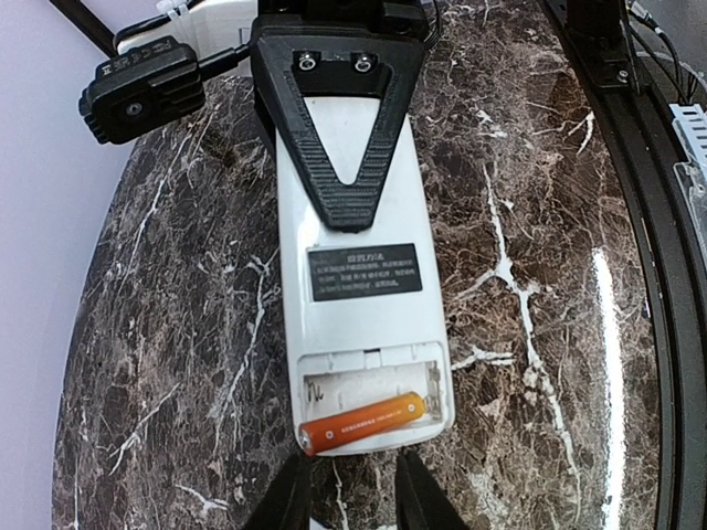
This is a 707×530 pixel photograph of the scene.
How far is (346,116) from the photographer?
13.2 cm

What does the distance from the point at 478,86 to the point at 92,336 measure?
1.918ft

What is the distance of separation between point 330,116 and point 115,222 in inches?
21.41

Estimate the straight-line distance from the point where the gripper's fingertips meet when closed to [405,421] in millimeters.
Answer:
27

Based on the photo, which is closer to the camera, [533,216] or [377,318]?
[377,318]

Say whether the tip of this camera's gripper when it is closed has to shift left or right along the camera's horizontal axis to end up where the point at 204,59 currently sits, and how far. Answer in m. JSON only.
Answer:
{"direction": "left", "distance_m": 0.063}

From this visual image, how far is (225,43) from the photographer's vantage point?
0.14 meters

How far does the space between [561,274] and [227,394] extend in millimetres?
303

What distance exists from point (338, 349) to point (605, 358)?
0.21 metres

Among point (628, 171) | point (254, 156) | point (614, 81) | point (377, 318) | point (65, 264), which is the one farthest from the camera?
point (65, 264)

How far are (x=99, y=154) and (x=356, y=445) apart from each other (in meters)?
0.71

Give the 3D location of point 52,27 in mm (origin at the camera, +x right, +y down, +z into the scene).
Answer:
(-537, -440, 452)

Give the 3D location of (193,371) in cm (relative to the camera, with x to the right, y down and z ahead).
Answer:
(-15.2, 10.6, 35.3)

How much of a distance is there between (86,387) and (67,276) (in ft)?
0.67

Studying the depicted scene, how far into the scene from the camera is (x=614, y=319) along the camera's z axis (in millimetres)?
222

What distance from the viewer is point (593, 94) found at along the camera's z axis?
29.1 cm

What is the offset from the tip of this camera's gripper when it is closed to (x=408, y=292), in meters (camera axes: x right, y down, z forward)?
(0.018, -0.046, 0.030)

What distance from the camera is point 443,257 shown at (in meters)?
0.30

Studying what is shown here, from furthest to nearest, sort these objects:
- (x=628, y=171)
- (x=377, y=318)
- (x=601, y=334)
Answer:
(x=628, y=171) > (x=601, y=334) > (x=377, y=318)

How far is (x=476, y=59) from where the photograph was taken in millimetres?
366

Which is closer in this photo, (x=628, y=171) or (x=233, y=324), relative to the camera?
(x=628, y=171)

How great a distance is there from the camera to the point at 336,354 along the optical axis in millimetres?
116

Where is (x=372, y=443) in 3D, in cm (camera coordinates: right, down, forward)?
(0.9, 5.6, 11.2)

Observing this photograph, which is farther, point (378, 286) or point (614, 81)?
point (614, 81)

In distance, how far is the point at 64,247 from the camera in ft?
1.68

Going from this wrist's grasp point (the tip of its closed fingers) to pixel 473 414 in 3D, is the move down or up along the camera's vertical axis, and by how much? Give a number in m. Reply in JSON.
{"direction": "down", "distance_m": 0.050}

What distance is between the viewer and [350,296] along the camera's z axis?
0.393ft
